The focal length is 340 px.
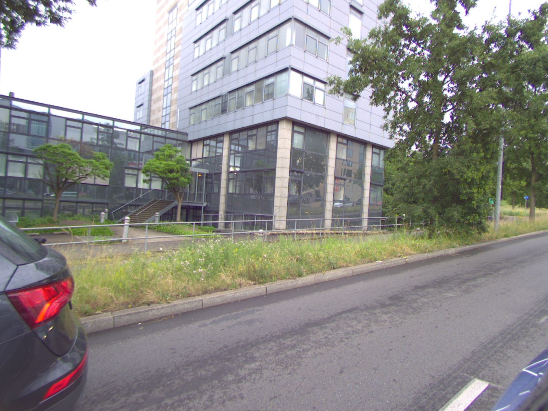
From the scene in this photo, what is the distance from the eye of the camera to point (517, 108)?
1182cm

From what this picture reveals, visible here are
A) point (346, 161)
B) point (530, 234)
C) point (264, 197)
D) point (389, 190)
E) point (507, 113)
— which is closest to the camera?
point (507, 113)

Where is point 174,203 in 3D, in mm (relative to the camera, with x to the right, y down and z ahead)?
(-8840, -157, 29800)

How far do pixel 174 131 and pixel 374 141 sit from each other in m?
19.4

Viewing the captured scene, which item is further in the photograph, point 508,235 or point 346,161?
point 346,161

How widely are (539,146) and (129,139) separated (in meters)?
33.8

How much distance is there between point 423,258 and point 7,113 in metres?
30.3

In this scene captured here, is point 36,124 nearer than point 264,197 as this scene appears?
No

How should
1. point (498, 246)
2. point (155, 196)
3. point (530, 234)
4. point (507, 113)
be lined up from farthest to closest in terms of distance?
point (155, 196) > point (530, 234) > point (498, 246) > point (507, 113)

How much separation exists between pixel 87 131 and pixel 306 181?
22440 mm

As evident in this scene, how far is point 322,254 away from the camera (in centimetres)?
871

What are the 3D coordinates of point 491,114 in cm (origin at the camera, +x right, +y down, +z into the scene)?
(729, -292, 1168)

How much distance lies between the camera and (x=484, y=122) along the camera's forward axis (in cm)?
1134

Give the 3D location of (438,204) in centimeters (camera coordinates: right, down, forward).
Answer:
(609, -3, 1283)

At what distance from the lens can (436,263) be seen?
28.5 feet

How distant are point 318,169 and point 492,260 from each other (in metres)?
18.0

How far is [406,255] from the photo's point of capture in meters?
8.88

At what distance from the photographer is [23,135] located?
25949 mm

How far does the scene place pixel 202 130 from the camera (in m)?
32.5

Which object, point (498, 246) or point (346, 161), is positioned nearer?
point (498, 246)

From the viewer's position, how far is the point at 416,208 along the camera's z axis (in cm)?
1288

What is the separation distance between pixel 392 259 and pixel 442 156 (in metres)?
6.87

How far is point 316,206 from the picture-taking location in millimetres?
26578
